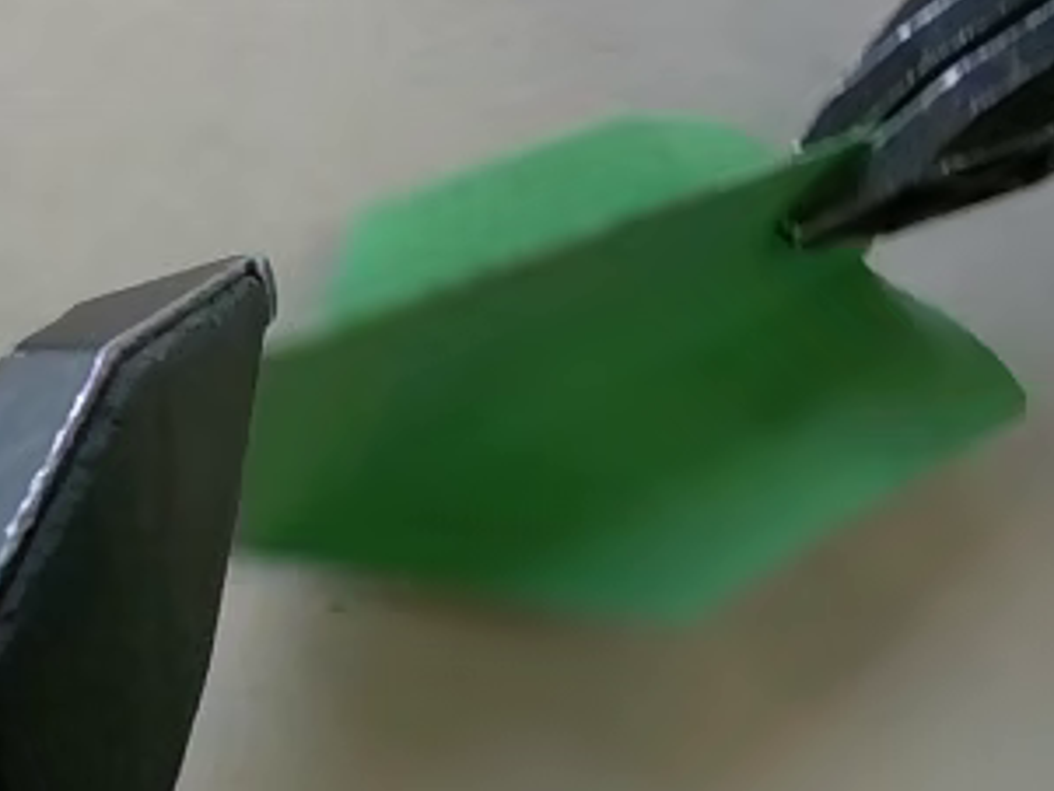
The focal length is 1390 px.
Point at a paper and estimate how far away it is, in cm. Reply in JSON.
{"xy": [583, 393], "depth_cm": 18.0}
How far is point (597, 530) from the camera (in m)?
0.179
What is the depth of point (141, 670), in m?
0.075
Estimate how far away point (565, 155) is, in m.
0.217
